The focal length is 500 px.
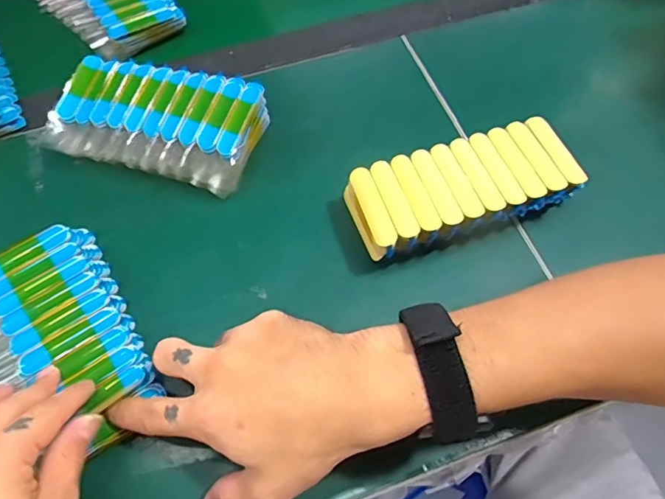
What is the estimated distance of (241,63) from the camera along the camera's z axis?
443 millimetres

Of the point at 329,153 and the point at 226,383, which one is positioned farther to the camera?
the point at 329,153

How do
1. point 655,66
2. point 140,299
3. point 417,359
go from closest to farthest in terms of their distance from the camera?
point 417,359
point 140,299
point 655,66

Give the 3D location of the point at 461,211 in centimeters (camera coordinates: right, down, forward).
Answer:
(8.5, -2.5, 33.3)

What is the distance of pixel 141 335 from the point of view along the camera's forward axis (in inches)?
13.11

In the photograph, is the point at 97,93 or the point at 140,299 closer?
the point at 140,299

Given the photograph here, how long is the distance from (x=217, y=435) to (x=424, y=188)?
201 millimetres

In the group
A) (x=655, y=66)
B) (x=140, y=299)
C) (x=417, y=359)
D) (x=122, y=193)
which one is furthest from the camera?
(x=655, y=66)

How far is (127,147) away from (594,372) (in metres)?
0.34

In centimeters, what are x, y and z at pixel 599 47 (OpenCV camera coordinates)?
(25.6, -19.5, 48.4)

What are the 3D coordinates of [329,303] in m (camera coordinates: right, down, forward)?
(-0.002, 0.037, 0.346)

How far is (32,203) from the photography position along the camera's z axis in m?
0.38

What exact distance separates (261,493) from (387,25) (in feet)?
1.34

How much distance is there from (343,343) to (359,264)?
0.11 m

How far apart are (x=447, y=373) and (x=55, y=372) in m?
0.23

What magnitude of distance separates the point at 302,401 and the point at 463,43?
1.264 feet

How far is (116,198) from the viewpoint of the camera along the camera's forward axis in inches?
14.96

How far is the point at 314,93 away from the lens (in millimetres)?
430

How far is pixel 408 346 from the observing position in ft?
0.80

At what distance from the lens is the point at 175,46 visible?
5.061 ft

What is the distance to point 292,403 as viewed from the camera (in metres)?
0.24

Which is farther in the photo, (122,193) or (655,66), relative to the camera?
(655,66)

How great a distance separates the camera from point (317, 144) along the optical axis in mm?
413
